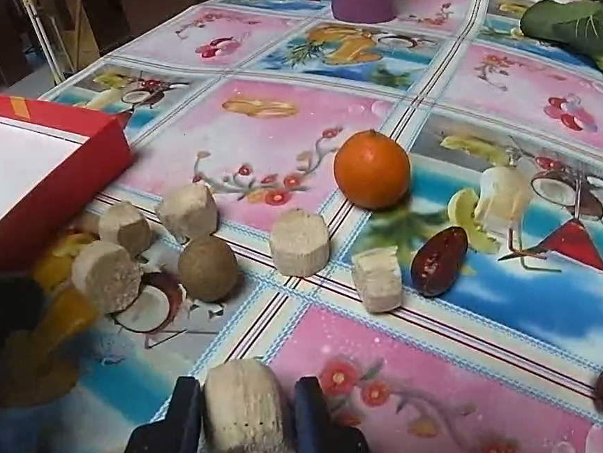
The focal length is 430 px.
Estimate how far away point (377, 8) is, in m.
0.33
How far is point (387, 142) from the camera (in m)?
0.16
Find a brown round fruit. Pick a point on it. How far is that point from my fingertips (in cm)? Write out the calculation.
Where the fingertips would meet: at (247, 402), depth ≈ 12.9 cm
Brown round fruit: at (208, 272), depth ≈ 15.4 cm
Forward = object depth - fingertip depth = 15.4 - 12.9 = 2.5 cm
Right of the fingertips ≈ -1.4 cm
Down from the fingertips ≈ -4.1 cm
Straight-line distance = sqrt(forward^2 + right^2 + down^2) = sqrt(2.5^2 + (-1.4)^2 + (-4.1)^2) = 5.0 cm
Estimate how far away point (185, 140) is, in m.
0.24
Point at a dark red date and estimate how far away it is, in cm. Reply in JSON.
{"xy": [437, 262], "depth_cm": 13.8}
